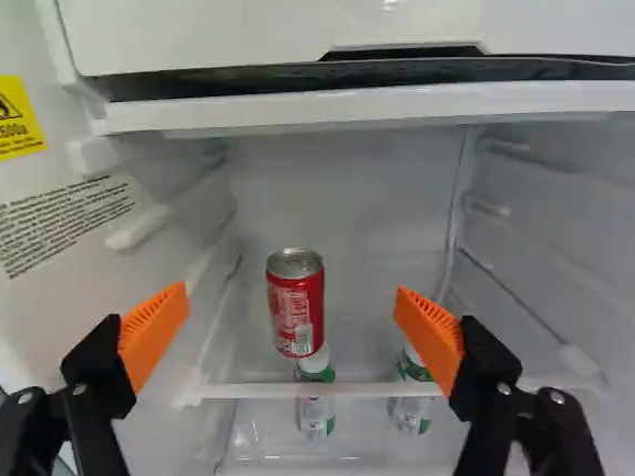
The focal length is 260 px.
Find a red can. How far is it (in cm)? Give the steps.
Pixel: (295, 269)
Edges: (294, 248), (294, 357)
Size in pixels = 357 - 248 = 109 px
True size ≈ 11.2 cm
Distance = focal length * true size / size in pixels = 260 * 11.2 / 109 = 26.7 cm
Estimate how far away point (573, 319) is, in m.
0.260
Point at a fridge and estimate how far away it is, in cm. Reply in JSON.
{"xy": [176, 68], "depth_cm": 12.8}
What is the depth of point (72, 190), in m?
0.140
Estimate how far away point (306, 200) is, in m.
0.441
